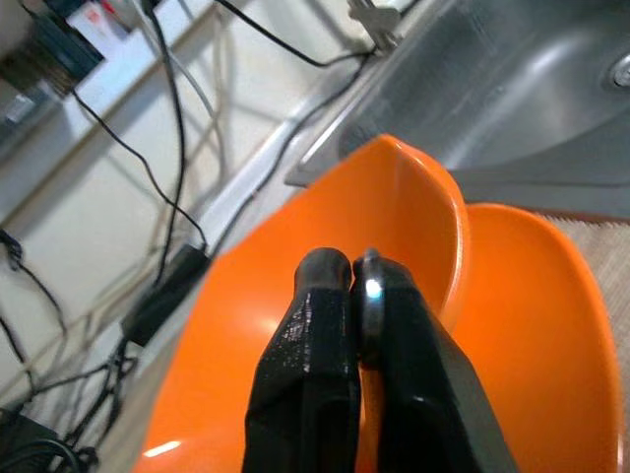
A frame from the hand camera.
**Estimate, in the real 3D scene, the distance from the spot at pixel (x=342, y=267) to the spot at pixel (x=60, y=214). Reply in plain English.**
Looks like 20.0 inches.

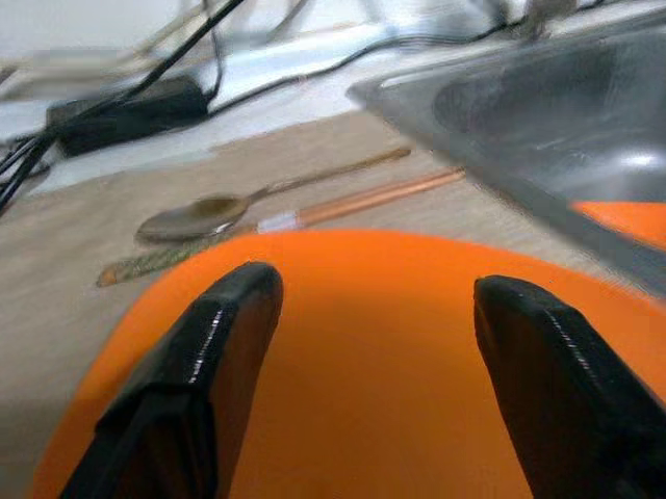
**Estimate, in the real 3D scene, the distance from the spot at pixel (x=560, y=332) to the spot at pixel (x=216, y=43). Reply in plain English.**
Looks like 17.1 inches.

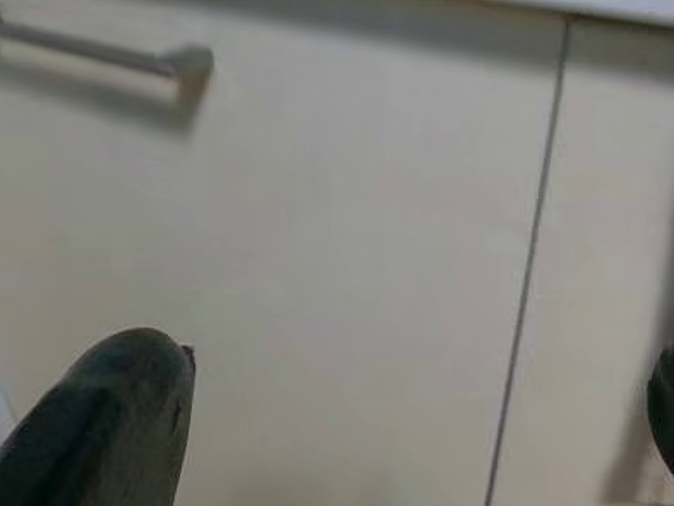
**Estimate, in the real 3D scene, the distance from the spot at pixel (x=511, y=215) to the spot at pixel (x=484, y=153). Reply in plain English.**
Looks like 1.2 inches.

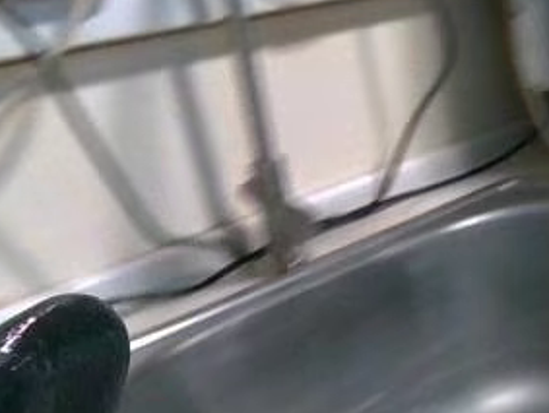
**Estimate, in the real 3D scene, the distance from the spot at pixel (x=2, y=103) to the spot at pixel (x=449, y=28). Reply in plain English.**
Looks like 18.7 inches.

